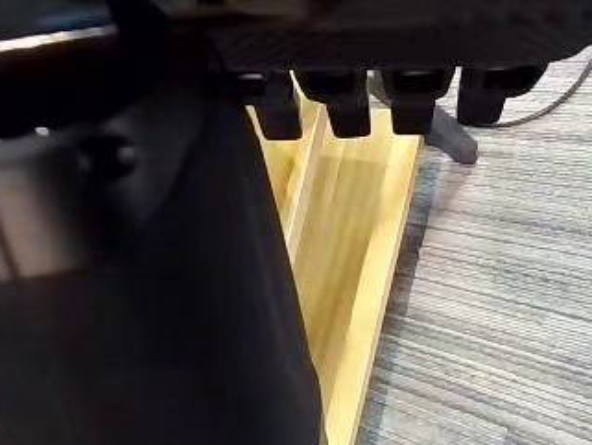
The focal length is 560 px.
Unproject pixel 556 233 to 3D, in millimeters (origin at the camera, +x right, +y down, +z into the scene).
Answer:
(268, 11, 542)

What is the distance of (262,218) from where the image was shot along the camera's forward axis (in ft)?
0.210

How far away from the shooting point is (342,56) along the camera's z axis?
6.4 centimetres

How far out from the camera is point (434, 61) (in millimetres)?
66

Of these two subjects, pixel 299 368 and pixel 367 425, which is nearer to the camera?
pixel 299 368

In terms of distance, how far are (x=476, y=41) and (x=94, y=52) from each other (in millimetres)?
40

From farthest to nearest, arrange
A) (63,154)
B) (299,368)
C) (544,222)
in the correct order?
(544,222), (299,368), (63,154)

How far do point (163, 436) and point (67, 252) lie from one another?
0.85 inches

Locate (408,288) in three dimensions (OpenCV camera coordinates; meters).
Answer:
(0.131, 0.076, 0.625)

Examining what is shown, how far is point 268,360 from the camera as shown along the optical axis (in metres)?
0.065

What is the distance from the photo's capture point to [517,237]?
0.564m

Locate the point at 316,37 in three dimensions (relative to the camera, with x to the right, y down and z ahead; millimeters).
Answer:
(2, -20, 60)

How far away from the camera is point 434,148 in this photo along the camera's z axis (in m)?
0.633

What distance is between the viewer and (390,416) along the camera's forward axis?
0.613m

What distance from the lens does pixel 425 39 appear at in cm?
6.1

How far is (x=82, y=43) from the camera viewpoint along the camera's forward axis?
5.3 cm

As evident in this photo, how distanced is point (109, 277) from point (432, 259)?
59.1 cm

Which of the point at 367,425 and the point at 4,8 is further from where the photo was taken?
the point at 367,425

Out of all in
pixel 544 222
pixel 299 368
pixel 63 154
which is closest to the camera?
pixel 63 154

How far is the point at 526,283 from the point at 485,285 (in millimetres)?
42

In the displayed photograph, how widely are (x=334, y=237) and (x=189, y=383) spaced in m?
0.493

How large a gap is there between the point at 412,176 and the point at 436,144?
5.0 centimetres

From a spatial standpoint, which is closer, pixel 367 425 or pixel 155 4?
pixel 155 4
